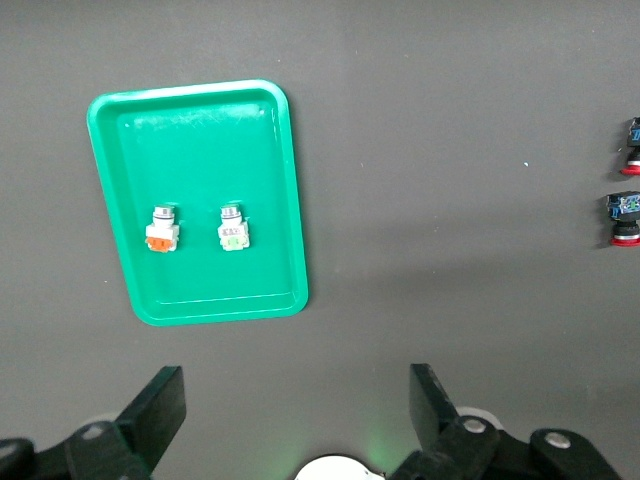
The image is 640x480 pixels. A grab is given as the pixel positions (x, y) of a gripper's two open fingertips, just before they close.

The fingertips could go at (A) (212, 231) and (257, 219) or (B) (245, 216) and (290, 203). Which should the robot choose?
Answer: A

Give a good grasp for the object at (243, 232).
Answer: [[214, 228], [255, 222]]

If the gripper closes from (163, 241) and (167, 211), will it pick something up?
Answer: No

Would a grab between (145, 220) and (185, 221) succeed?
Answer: Yes

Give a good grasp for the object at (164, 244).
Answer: [[144, 224], [187, 227]]

